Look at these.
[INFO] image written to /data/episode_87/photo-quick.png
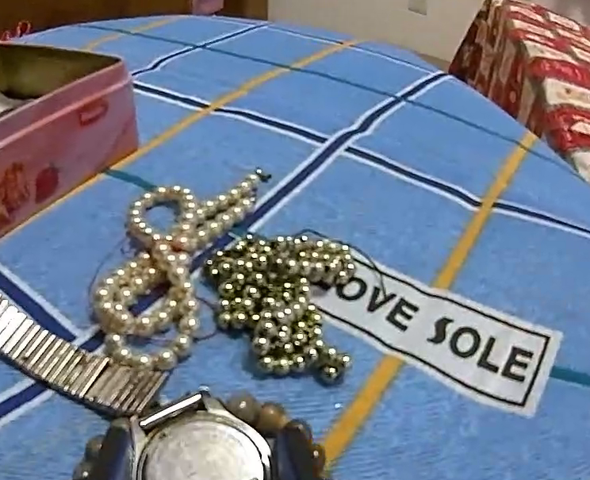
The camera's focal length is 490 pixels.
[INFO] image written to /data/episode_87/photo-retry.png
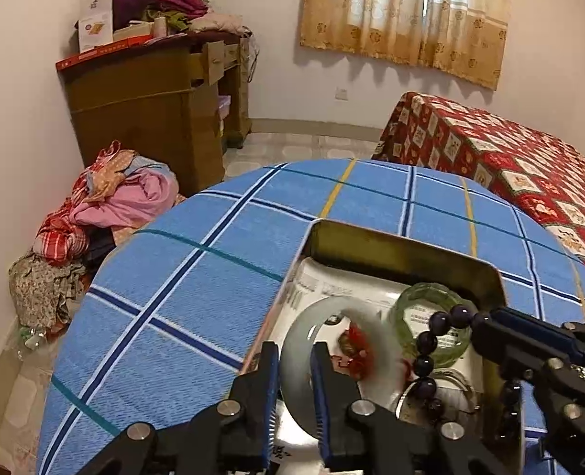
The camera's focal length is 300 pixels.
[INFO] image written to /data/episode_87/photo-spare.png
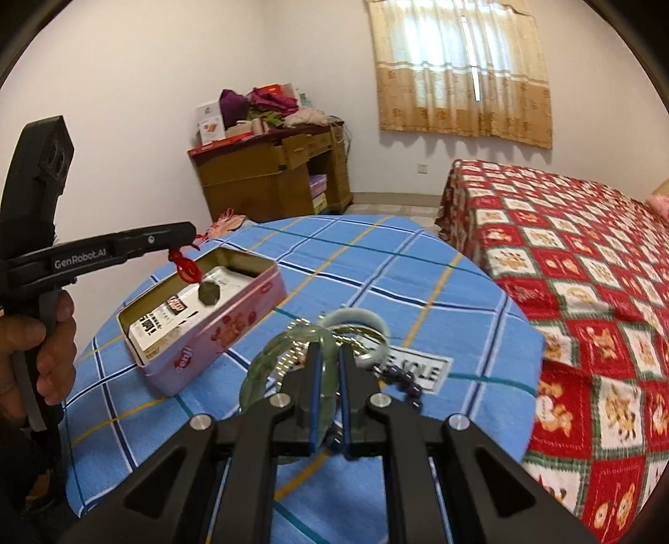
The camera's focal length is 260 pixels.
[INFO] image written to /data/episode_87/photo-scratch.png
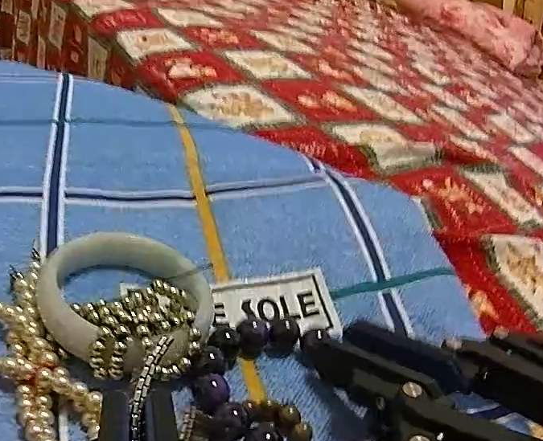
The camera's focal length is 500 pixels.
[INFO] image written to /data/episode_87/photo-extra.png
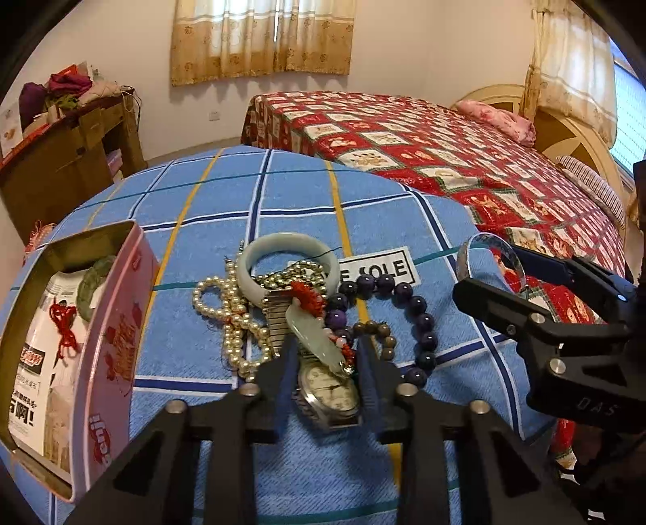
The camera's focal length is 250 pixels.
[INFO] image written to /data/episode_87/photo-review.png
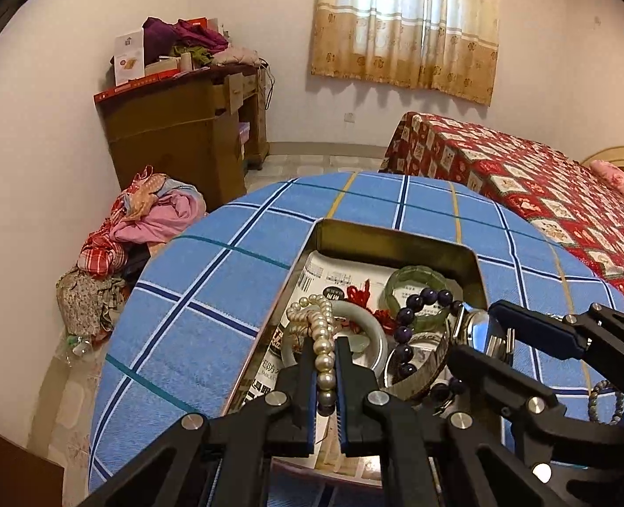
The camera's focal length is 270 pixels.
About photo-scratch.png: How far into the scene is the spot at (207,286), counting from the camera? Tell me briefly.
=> Somewhere near 20.4 cm.
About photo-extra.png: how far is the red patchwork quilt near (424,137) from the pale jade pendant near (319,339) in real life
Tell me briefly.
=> They're about 58.0 cm apart.
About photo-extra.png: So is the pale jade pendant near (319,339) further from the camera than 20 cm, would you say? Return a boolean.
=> false
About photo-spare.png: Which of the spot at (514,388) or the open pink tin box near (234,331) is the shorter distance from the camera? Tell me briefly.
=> Pretty sure it's the spot at (514,388).
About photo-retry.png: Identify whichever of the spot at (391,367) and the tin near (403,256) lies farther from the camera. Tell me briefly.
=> That would be the tin near (403,256).
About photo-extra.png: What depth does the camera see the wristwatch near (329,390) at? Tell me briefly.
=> I'd say 10.6 cm.
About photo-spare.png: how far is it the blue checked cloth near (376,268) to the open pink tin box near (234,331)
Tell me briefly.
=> ~18.9 cm
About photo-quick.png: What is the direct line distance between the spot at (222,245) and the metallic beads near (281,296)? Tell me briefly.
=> About 4.0 cm.
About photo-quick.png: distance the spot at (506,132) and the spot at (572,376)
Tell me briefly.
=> My estimate is 17.5 cm.
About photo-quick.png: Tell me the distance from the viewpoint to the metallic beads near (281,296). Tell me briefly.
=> It's 15.4 cm away.
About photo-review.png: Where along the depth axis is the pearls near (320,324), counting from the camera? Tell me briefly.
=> Looks like 11.7 cm.
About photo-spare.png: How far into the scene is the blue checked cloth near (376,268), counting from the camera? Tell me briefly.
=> I'd say 32.4 cm.
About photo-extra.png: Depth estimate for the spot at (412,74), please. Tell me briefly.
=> 176.7 cm or so.
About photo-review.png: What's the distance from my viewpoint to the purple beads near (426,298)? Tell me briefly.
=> Estimated at 19.3 cm.
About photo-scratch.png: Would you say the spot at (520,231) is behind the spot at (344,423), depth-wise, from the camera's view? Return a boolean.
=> true
